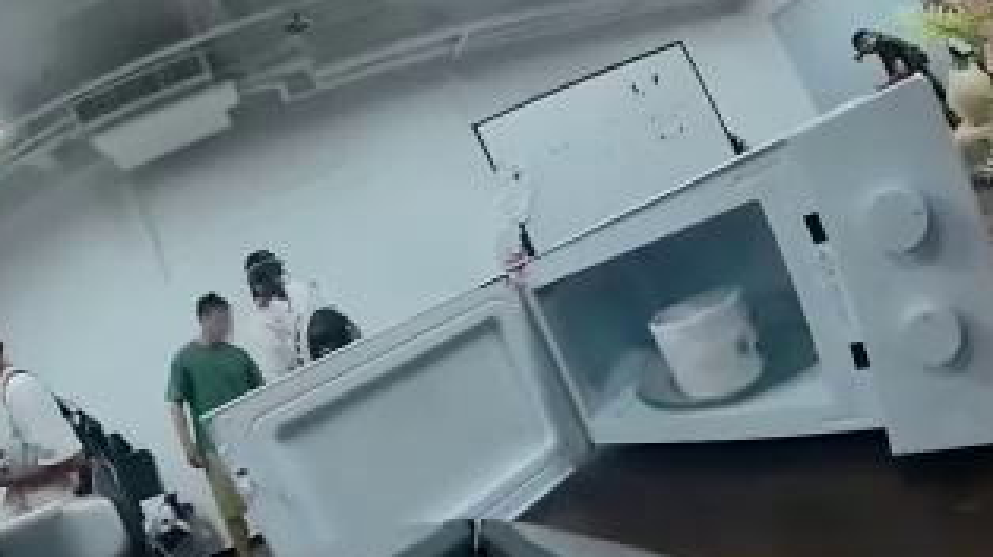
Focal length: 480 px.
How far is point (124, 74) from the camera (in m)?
2.307
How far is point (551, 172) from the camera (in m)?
2.187
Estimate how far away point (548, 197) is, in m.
2.189
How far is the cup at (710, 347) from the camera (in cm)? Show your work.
Actual span ≈ 9.2 cm
Edges: (665, 363), (755, 333)
Span in pixels = √((755 - 665)² + (363 - 333)²) = 95 px
Depth = focal length × actual span / span in pixels = 480 × 9.2 / 95 = 46.5 cm
